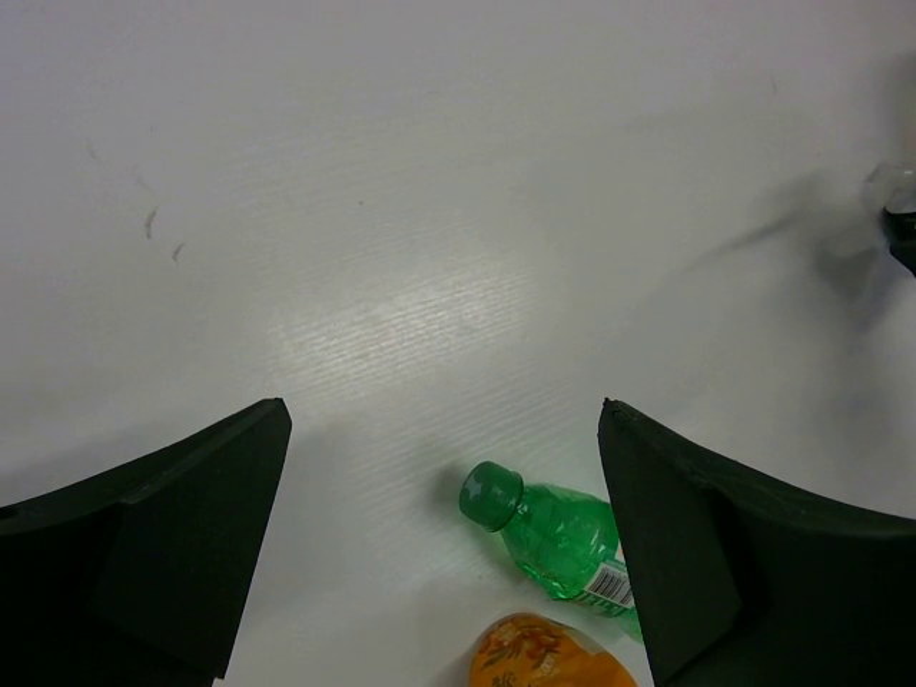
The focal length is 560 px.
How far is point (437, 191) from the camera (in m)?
0.315
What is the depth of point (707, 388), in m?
0.393
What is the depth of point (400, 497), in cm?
29.1
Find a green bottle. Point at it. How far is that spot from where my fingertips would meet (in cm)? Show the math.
Where the fingertips would meet: pixel (438, 414), depth ≈ 14.9 cm
Green bottle: pixel (558, 530), depth ≈ 27.4 cm
Forward = object depth − fingertip depth = 27.4 − 14.9 = 12.5 cm
Right of the fingertips ≈ 5.3 cm
Down from the fingertips ≈ 7.2 cm
Straight-line distance = √(forward² + right² + down²) = √(12.5² + 5.3² + 7.2²) = 15.4 cm
